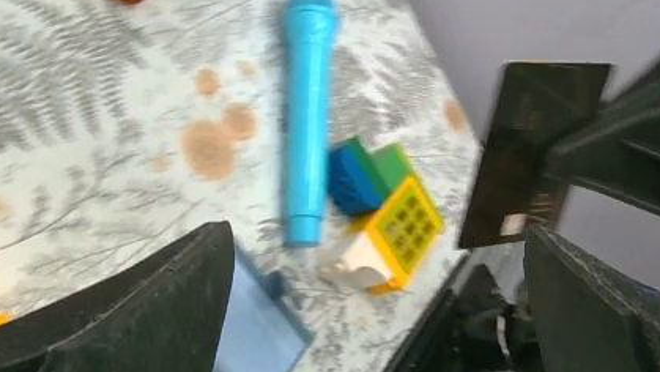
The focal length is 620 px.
1. A person faces the camera. To push the black card at (545, 96) toward the bright blue tube at (311, 13), which way should they slide it, their left or right?
Right
2. Which side of the black card at (545, 96), right or left from the camera's view, is nearer to the bright blue tube at (311, 13) for a hand to reach in?
Left
3. Assuming they are the same real size, which would fill less of this camera's frame, the bright blue tube at (311, 13) or the black card at (545, 96)?
The bright blue tube
